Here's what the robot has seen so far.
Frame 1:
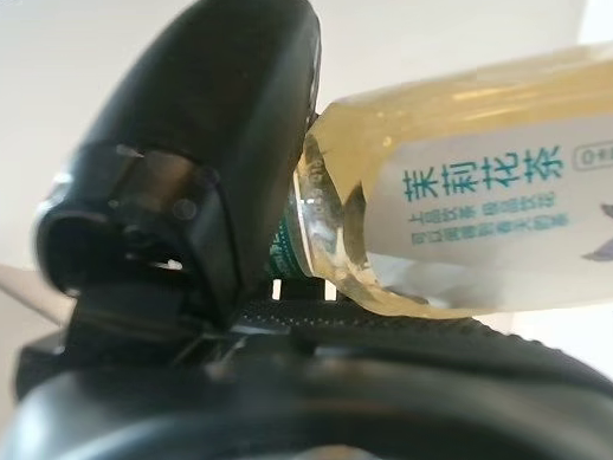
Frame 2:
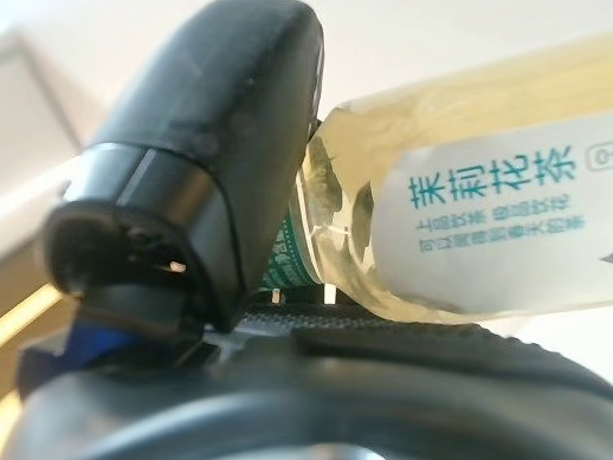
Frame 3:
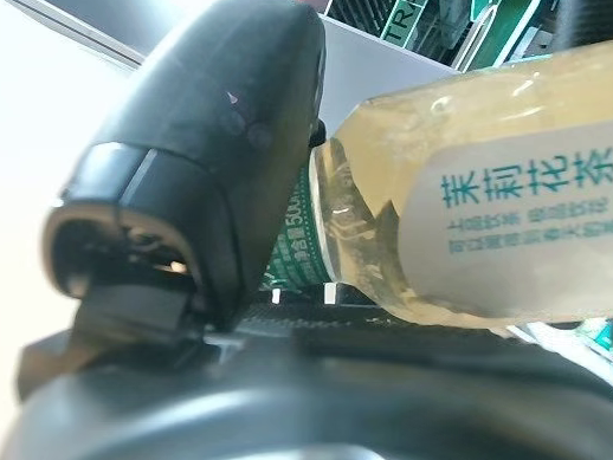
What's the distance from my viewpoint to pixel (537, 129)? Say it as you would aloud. Seven centimetres.
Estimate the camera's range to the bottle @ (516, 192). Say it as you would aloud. Eight centimetres.
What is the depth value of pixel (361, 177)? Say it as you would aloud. Eight centimetres.
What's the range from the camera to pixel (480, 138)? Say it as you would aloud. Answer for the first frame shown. Seven centimetres.
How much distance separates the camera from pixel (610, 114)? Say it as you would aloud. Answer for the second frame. Seven centimetres.
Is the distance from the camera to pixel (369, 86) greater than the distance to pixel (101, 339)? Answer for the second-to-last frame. Yep.
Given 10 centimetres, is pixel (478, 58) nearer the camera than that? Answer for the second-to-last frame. Nope.
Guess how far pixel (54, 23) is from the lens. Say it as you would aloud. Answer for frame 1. Twenty-five centimetres.
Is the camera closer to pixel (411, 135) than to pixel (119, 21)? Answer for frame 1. Yep.
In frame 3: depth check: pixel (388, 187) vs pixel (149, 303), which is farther Pixel (388, 187).
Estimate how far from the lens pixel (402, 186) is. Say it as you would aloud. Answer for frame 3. Eight centimetres.
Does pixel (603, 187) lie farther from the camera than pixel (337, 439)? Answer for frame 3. Yep.
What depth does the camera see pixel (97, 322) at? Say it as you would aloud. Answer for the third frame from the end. Six centimetres.
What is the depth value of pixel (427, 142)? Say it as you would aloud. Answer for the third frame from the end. Seven centimetres.
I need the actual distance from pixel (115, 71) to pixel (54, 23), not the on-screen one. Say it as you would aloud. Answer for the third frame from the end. Five centimetres.
